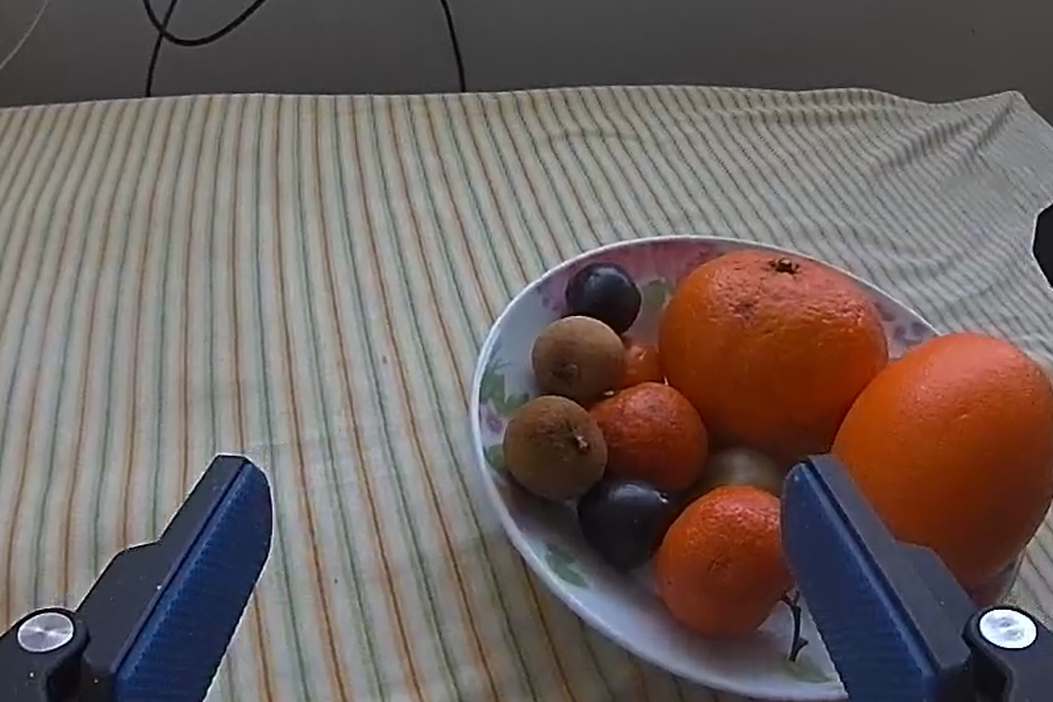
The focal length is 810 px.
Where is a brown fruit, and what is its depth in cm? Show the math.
Location: (553, 448)
Edges: (516, 412), (590, 486)
Apparent size = √((590 - 516)² + (486 - 412)²) = 105 px
Actual size ≈ 2.6 cm
Distance = focal length × actual size / apparent size = 810 × 2.6 / 105 = 20.1 cm
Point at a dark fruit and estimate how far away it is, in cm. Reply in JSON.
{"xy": [625, 519], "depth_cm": 18.9}
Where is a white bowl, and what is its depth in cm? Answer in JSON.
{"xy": [619, 603], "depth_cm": 17.9}
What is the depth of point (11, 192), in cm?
31.1
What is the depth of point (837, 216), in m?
0.377
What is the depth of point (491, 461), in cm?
20.2
